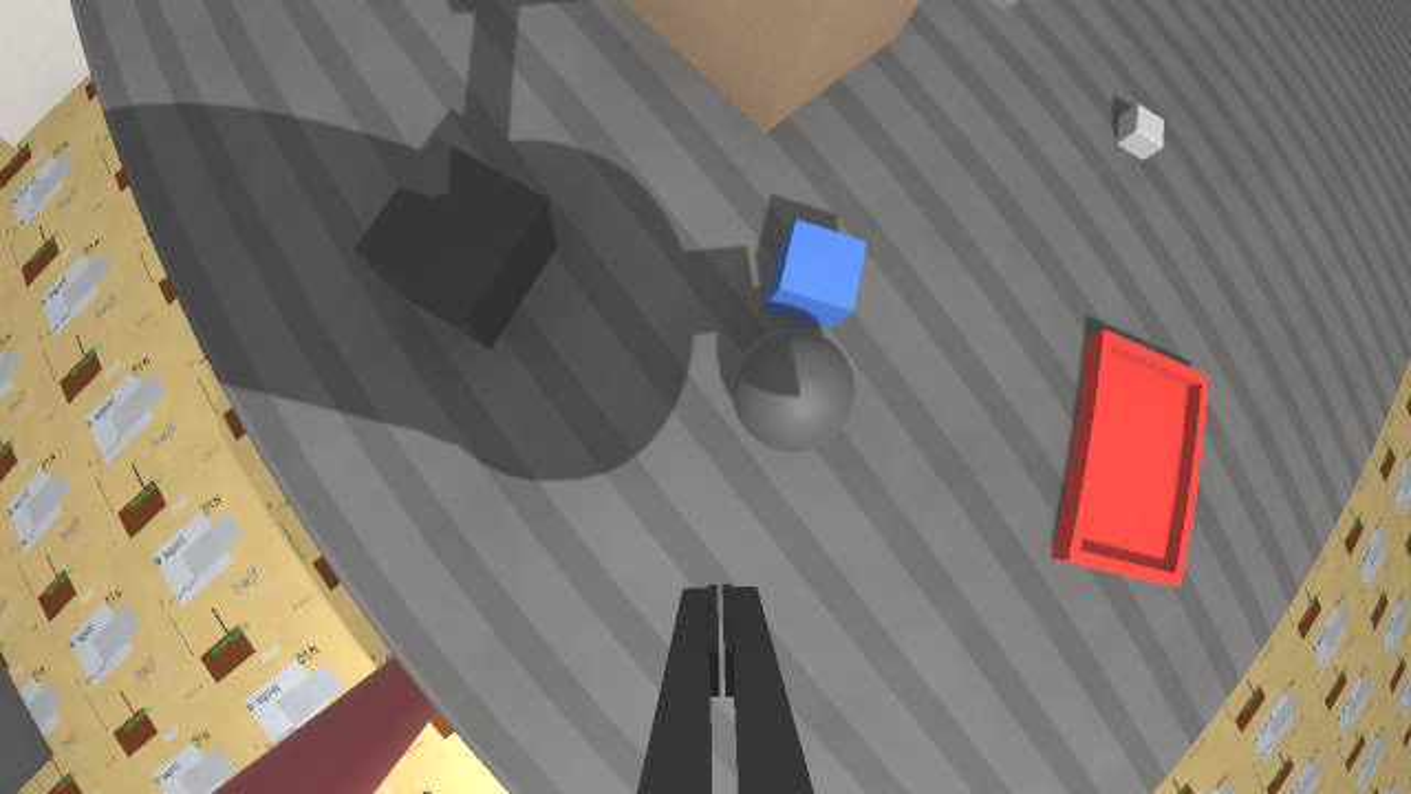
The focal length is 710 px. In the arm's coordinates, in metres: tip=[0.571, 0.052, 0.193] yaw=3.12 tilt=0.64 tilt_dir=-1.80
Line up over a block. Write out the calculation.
Block: at (814, 274)
Going straight down, the gripper lands at: (670, 557)
Offset right in the picture ≈ 0.047 m
Offset up in the picture ≈ 0.091 m
Picture right, in the arm's axes = (cos(yaw), sin(yaw)) = (cos(3.12), sin(3.12)) = (-1.000, 0.022)
Picture up, in the arm's axes = (-sin(yaw), cos(yaw)) = (-0.022, -1.000)
Move = offset right × picture right + offset up × picture up = 0.047 × (-1.000, 0.022) + 0.091 × (-0.022, -1.000) = (-0.049, -0.090) m
New position = tip + move = (0.571, 0.052) + (-0.049, -0.090) = (0.522, -0.038) m
Distance to move = √((-0.049)² + (-0.090)²) = 0.102 m
Lined up before moving (within 0.02 m)? 0.102 ≥ 0.02, so no
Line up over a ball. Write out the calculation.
Ball: at (792, 389)
Going straight down, the gripper lands at: (670, 557)
Offset right in the picture ≈ 0.034 m
Offset up in the picture ≈ 0.052 m
Picture right, in the arm's axes = (cos(yaw), sin(yaw)) = (cos(3.12), sin(3.12)) = (-1.000, 0.022)
Picture up, in the arm's axes = (-sin(yaw), cos(yaw)) = (-0.022, -1.000)
Move = offset right × picture right + offset up × picture up = 0.034 × (-1.000, 0.022) + 0.052 × (-0.022, -1.000) = (-0.035, -0.051) m
New position = tip + move = (0.571, 0.052) + (-0.035, -0.051) = (0.536, 0.001) m
Distance to move = √((-0.035)² + (-0.051)²) = 0.062 m
Lined up before moving (within 0.02 m)? 0.062 ≥ 0.02, so no
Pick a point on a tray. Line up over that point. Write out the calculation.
Tray: at (1134, 462)
Going straight down, the gripper lands at: (670, 557)
Offset right in the picture ≈ 0.196 m
Offset up in the picture ≈ 0.025 m
Picture right, in the arm's axes = (cos(yaw), sin(yaw)) = (cos(3.12), sin(3.12)) = (-1.000, 0.022)
Picture up, in the arm's axes = (-sin(yaw), cos(yaw)) = (-0.022, -1.000)
Move = offset right × picture right + offset up × picture up = 0.196 × (-1.000, 0.022) + 0.025 × (-0.022, -1.000) = (-0.197, -0.021) m
New position = tip + move = (0.571, 0.052) + (-0.197, -0.021) = (0.374, 0.031) m
Distance to move = √((-0.197)² + (-0.021)²) = 0.198 m
Lined up before moving (within 0.02 m)? 0.198 ≥ 0.02, so no
